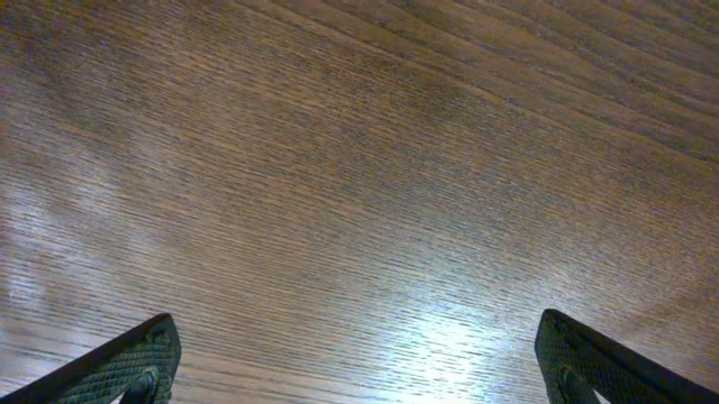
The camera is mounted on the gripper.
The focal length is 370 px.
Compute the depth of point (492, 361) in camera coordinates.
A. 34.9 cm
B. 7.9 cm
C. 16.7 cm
C

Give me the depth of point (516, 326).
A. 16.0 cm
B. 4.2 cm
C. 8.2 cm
A

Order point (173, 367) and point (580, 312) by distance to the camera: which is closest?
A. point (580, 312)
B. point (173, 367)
B

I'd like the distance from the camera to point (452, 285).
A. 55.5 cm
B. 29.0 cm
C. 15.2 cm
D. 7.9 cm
C

